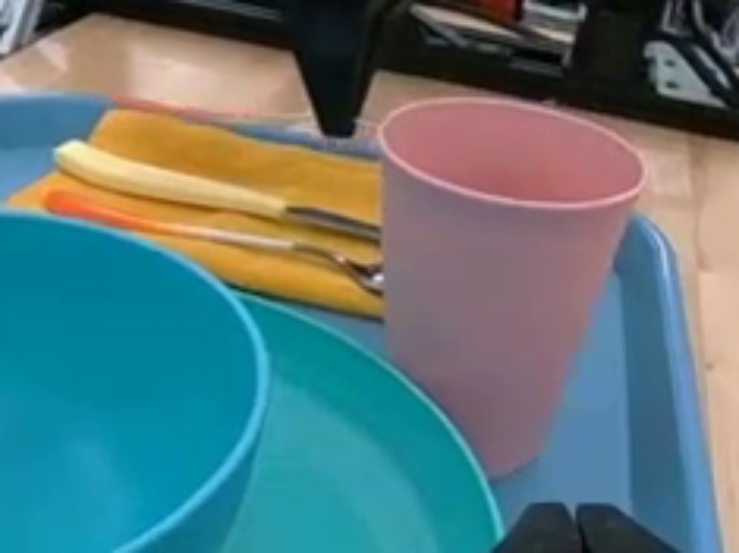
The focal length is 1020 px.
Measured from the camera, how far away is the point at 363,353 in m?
0.33

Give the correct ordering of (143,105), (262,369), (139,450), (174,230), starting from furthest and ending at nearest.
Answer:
(143,105) > (174,230) > (139,450) > (262,369)

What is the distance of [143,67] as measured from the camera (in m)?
0.65

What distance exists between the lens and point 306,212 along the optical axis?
0.46m

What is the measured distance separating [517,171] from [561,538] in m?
0.26

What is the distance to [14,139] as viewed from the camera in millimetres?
515

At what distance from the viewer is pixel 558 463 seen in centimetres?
34.6

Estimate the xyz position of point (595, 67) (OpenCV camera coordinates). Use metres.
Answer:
(0.151, -0.137, 0.676)

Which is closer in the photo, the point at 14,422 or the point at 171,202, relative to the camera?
the point at 14,422

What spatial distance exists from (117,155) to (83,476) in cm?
23.2

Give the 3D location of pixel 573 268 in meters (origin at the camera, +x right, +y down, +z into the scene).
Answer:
(0.061, -0.002, 0.300)

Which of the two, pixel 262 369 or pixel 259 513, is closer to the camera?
pixel 262 369

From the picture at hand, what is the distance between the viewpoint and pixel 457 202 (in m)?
0.28

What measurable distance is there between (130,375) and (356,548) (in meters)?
0.08

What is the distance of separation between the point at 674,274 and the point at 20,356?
0.27 m

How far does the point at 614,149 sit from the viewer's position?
1.035 feet

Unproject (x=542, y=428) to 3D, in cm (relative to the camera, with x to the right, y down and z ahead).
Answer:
(6.1, 5.3, 34.7)

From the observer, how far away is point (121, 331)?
28.2cm

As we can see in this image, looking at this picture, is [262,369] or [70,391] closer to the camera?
[262,369]

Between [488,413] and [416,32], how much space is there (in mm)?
417

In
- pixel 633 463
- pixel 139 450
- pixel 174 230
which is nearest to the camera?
pixel 139 450

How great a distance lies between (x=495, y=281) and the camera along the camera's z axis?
29.7 cm

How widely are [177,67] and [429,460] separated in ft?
1.39
